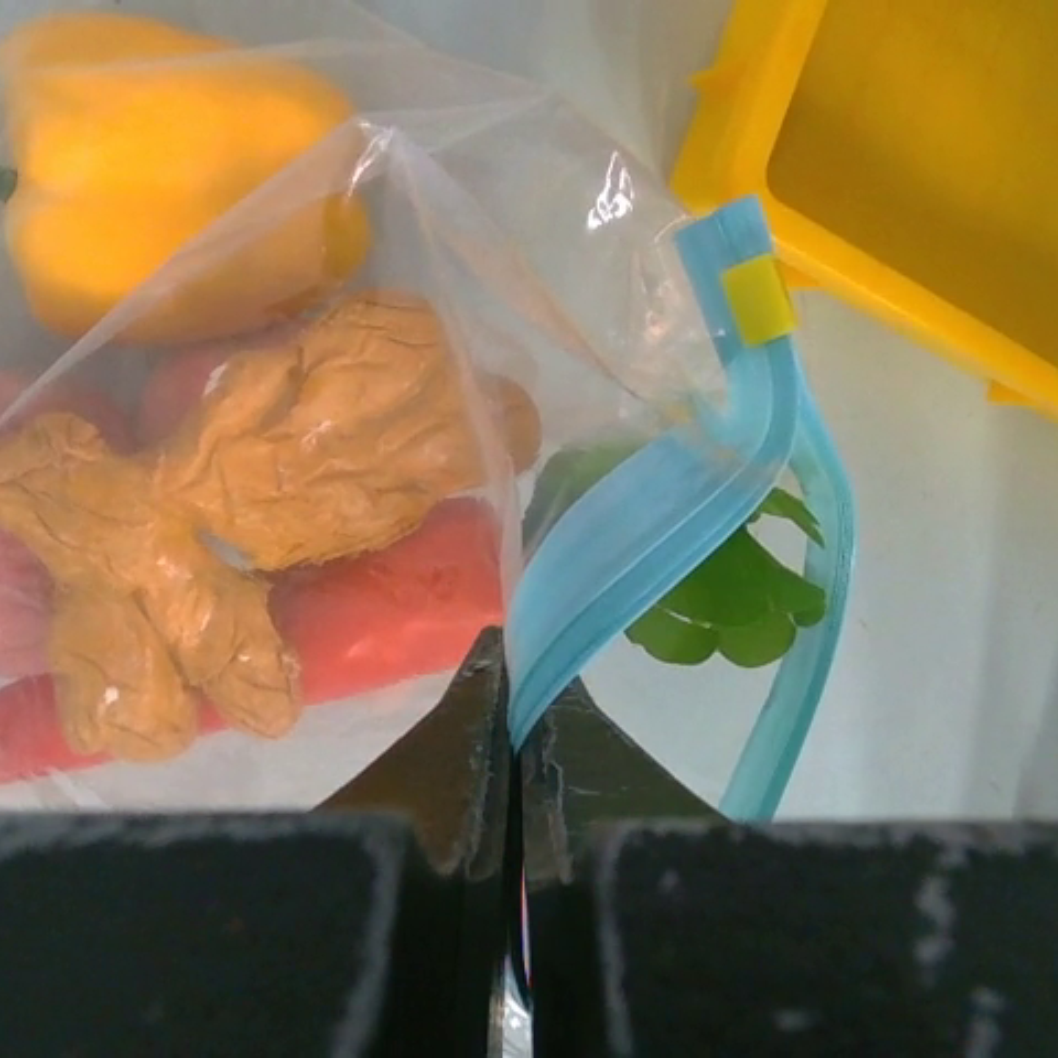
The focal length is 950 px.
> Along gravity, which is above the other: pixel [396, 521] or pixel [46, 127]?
pixel [396, 521]
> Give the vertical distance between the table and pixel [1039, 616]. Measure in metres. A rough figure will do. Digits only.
0.00
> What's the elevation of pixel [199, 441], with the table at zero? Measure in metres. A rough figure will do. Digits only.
0.07
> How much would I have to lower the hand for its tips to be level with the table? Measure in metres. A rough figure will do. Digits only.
0.16
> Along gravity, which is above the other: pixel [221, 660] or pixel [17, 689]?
pixel [221, 660]
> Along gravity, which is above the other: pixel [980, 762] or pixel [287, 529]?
pixel [287, 529]
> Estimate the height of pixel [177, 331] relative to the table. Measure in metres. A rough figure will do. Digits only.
0.04
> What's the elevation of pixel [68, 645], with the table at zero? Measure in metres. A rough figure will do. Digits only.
0.07
